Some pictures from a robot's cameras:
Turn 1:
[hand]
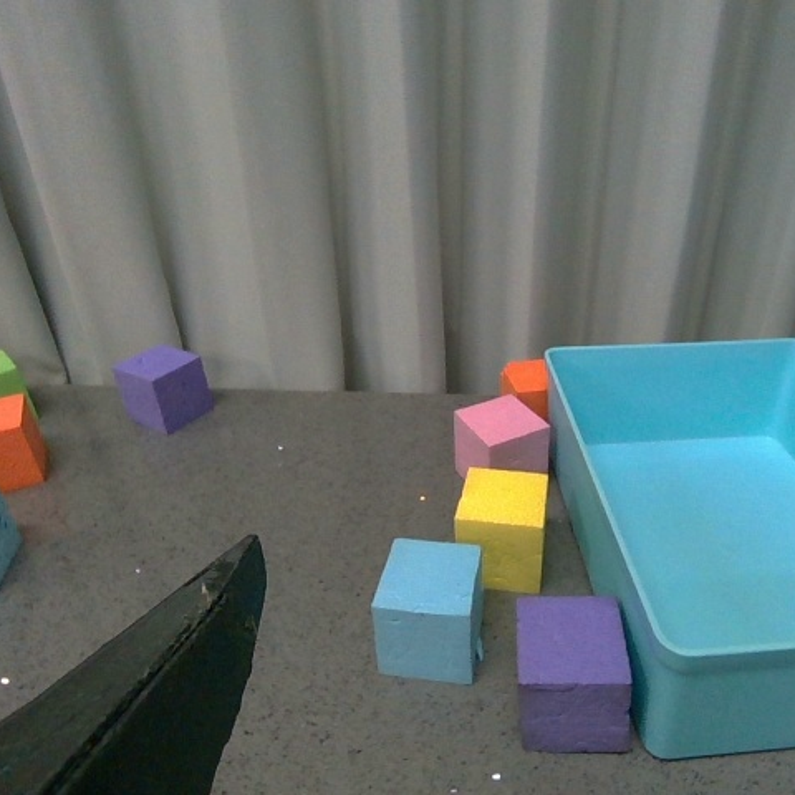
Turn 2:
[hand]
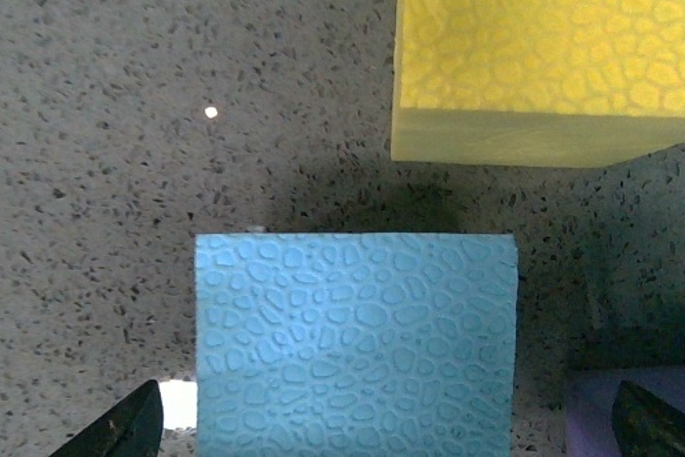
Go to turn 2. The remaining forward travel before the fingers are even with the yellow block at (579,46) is 13 millimeters.
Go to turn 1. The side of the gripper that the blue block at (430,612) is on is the left.
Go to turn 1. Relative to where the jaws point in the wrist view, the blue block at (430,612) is 220 millimeters down.
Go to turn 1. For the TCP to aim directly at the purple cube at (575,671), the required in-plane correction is 47 millimeters right and 218 millimeters down.
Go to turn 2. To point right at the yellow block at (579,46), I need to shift 29 millimeters right and 58 millimeters up.
